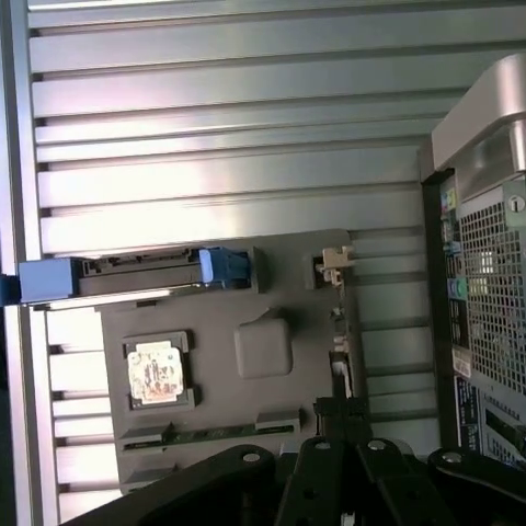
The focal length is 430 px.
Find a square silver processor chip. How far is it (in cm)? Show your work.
Location: (156, 377)
Opposite edges: (151, 342), (159, 402)
Apparent size = sqrt((159 - 151)**2 + (402 - 342)**2) = 61 px
True size ~ 4.9 cm
Depth = focal length * true size / apparent size = 430 * 4.9 / 61 = 34.5 cm
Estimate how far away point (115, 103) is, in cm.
37.4
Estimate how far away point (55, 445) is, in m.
0.370
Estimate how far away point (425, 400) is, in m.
0.371
